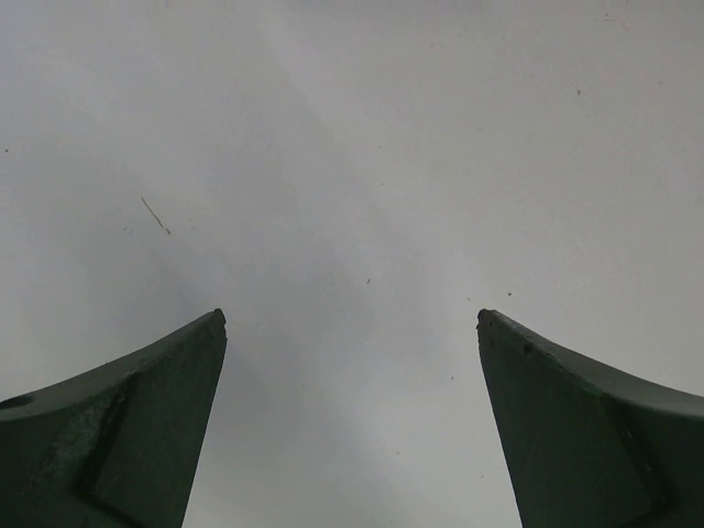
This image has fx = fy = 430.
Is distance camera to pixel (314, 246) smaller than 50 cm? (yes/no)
yes

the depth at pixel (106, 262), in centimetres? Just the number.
23.9

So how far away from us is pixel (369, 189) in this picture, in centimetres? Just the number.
23.4

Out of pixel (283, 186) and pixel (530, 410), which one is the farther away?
pixel (283, 186)

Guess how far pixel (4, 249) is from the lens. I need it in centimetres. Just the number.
23.9

